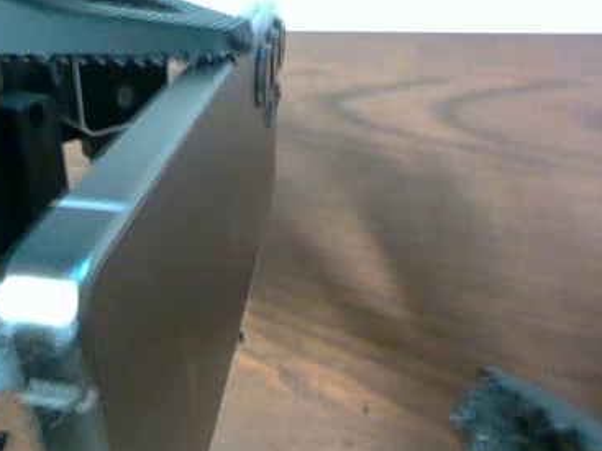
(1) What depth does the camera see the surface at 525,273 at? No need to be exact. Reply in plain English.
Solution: In camera coordinates, the surface at 525,273 has a depth of 340 millimeters.
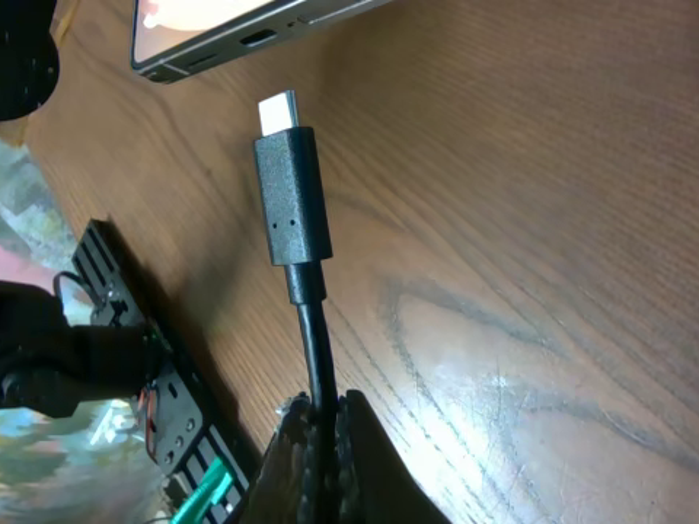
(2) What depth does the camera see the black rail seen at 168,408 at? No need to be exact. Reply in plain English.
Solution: In camera coordinates, the black rail seen at 168,408 has a depth of 385 millimeters.
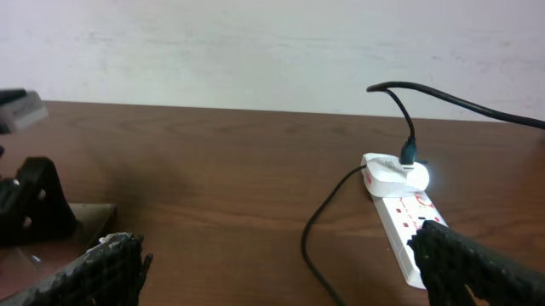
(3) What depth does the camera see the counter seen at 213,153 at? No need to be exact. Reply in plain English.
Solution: In camera coordinates, the counter seen at 213,153 has a depth of 454 millimeters.
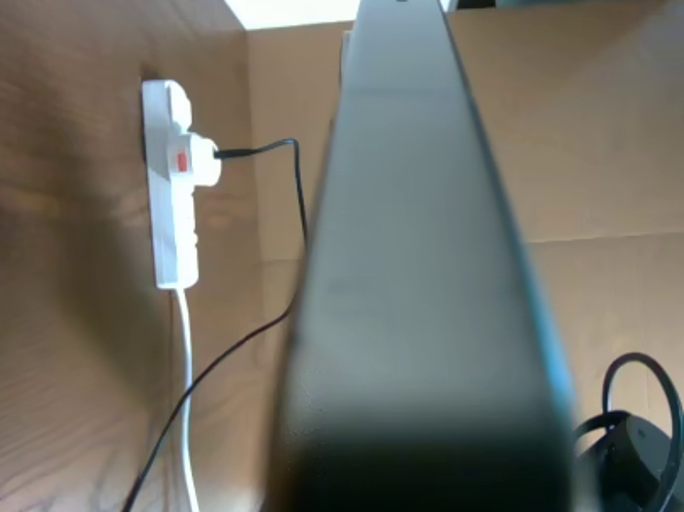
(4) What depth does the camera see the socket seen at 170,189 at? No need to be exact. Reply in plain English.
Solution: In camera coordinates, the socket seen at 170,189 has a depth of 566 millimeters.
